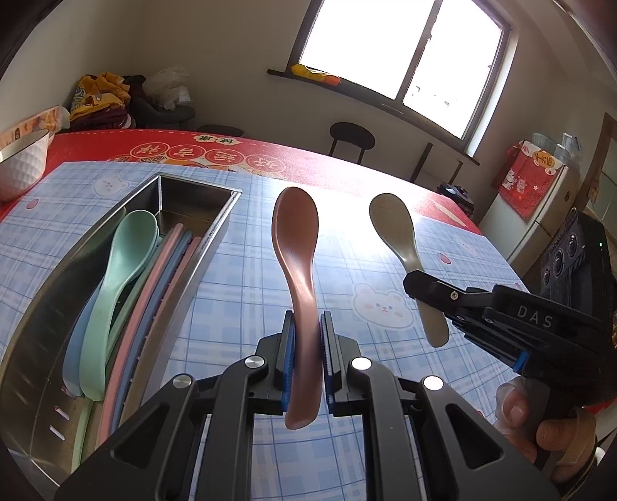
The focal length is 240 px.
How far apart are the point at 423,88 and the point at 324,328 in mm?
1688

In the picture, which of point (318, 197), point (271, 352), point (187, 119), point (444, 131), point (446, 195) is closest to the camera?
point (271, 352)

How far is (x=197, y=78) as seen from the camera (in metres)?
0.816

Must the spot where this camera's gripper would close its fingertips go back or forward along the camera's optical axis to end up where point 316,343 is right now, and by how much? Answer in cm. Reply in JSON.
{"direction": "back", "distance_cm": 2.3}

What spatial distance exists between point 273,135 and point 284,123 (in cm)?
8.5

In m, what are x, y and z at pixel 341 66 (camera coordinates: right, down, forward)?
(0.196, -1.064, 1.010)

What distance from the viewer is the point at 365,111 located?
1.084 meters

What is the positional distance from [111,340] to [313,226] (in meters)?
0.155

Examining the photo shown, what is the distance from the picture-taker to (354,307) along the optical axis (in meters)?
0.200

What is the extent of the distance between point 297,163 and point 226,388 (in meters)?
0.426

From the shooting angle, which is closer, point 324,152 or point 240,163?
point 240,163

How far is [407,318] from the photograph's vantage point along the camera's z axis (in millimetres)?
207

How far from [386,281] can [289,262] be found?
143 millimetres

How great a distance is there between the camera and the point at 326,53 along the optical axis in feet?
3.095

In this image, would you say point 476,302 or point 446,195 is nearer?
point 476,302

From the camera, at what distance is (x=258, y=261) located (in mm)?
207

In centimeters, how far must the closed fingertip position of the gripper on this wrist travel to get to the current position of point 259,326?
4.5

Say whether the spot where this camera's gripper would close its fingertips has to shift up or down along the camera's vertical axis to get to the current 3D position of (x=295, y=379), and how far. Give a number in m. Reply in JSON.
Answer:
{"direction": "down", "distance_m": 0.019}

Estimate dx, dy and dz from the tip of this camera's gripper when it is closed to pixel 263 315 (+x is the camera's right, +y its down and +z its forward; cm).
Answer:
(-3.1, 0.8, 3.6)

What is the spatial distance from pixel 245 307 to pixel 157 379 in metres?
0.084

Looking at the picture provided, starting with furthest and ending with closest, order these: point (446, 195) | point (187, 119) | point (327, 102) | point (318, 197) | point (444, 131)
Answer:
point (444, 131) → point (446, 195) → point (327, 102) → point (187, 119) → point (318, 197)

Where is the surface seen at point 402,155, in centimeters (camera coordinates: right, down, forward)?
(58.8, -62.2, 128.0)

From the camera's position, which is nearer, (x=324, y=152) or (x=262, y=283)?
(x=262, y=283)

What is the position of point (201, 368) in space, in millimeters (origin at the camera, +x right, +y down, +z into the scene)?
(-63, 68, 122)

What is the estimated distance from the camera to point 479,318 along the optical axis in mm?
104

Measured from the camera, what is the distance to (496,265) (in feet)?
1.313

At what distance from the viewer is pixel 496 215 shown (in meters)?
1.388
